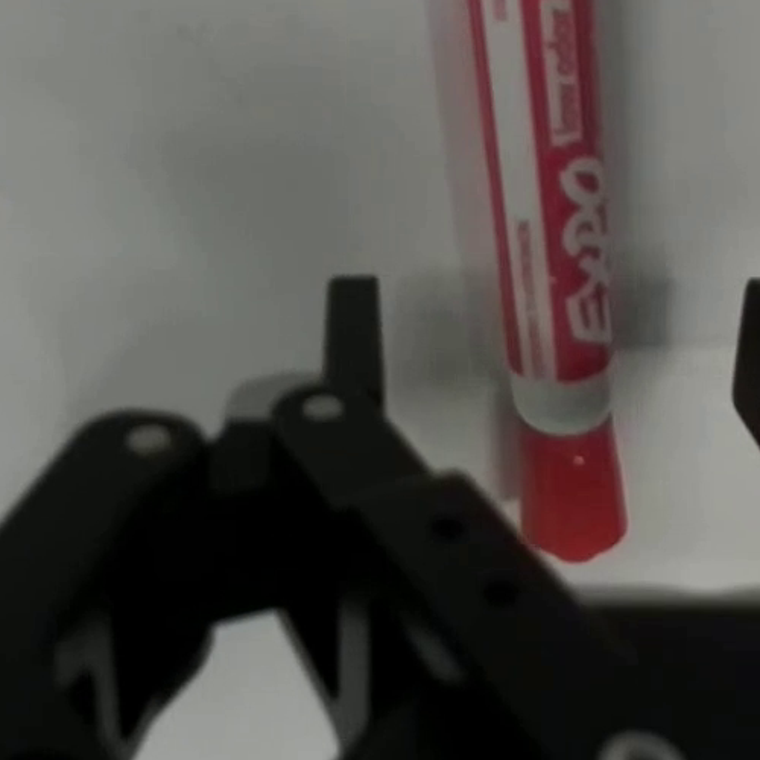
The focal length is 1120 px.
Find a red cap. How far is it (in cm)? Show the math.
Location: (572, 522)
Edge pixels: (521, 494), (621, 489)
Apparent span = √((621 - 521)² + (494 - 489)²) = 100 px
True span ≈ 1.7 cm
Distance from the camera = focal length × true span / apparent span = 1120 × 1.7 / 100 = 19.0 cm
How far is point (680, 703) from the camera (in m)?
0.08
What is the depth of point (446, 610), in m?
0.09
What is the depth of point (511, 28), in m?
0.16
